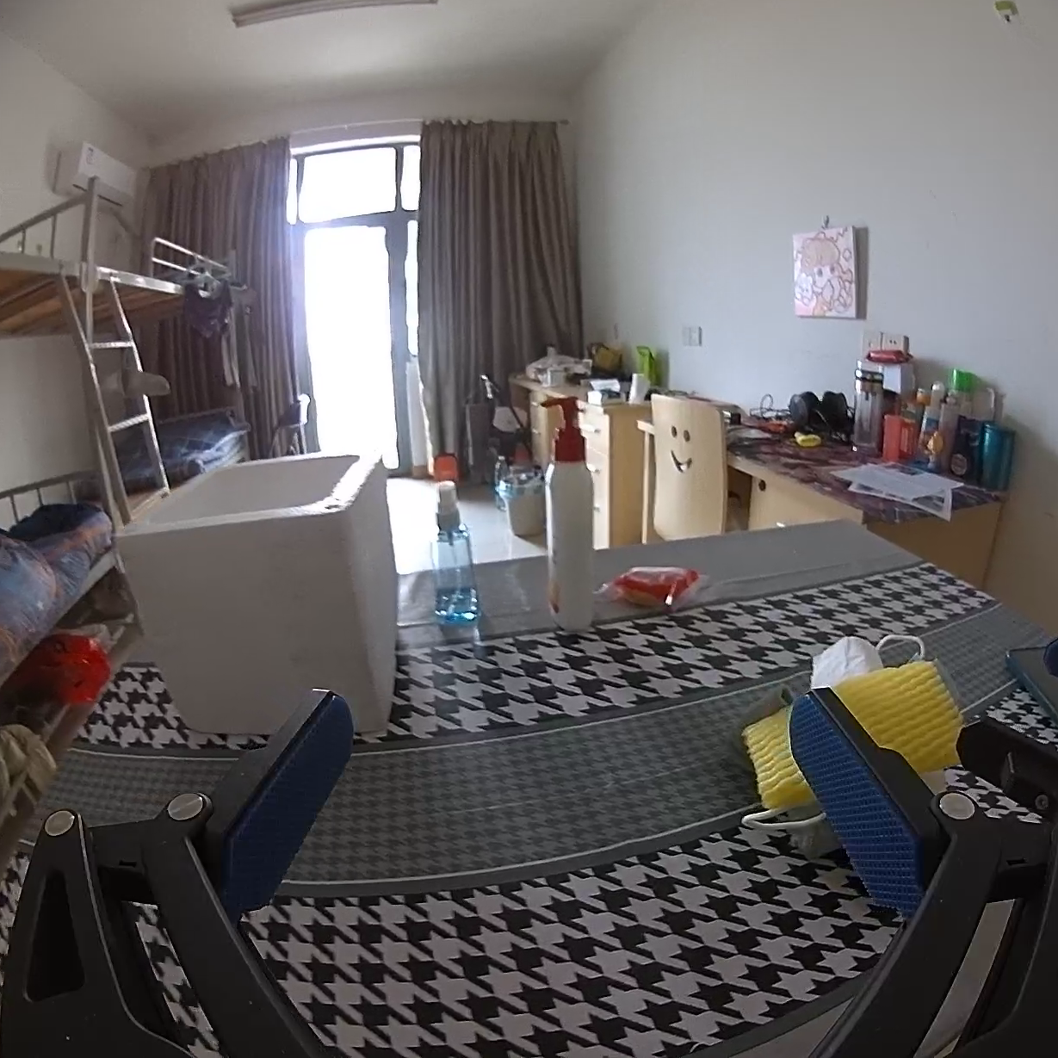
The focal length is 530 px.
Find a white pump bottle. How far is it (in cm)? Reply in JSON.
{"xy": [571, 534], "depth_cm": 42.5}
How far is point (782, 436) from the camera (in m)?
1.307
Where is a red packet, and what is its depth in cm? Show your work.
Pixel: (650, 587)
Edge pixels: (612, 587), (692, 587)
Size in pixels = 692 − 612 = 80 px
Physical size ≈ 7.6 cm
Depth = focal length × physical size ÷ size in pixels = 530 × 7.6 ÷ 80 = 50.4 cm
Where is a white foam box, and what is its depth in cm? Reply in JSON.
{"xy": [274, 585], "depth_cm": 27.4}
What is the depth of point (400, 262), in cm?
329.6
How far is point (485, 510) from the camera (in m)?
3.078
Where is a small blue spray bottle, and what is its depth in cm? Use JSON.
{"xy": [452, 564], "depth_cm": 45.3}
